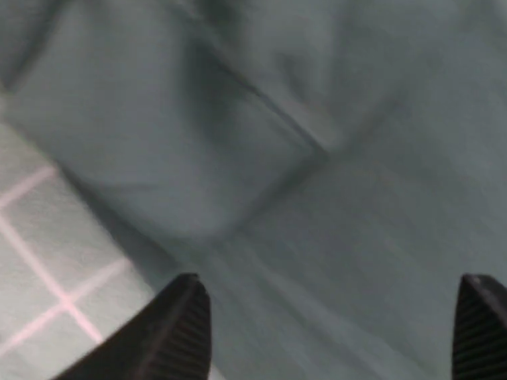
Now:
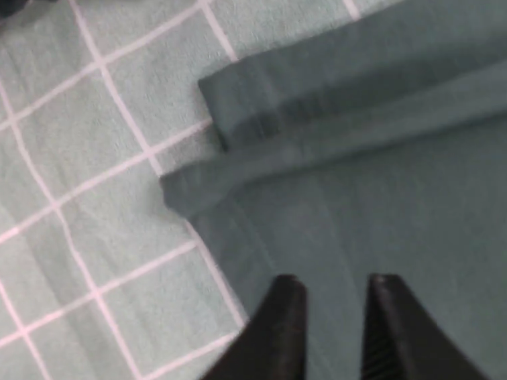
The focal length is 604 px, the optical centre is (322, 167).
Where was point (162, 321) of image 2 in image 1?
out of view
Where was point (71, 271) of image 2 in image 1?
out of view
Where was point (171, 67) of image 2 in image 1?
out of view
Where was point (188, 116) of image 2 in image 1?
out of view
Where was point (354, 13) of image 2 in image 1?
out of view
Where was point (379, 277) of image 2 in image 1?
on the gripper
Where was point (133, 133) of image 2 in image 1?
out of view
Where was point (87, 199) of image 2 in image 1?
out of view
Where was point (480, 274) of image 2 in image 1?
out of view
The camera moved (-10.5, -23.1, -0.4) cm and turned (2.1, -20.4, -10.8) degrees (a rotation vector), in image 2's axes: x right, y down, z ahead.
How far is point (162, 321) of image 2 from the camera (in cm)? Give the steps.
In image 1: out of view, so can't triangulate
Depth by eye ≈ 23.8 cm
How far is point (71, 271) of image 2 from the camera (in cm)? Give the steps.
In image 1: out of view, so can't triangulate
Depth by eye ≈ 24.7 cm
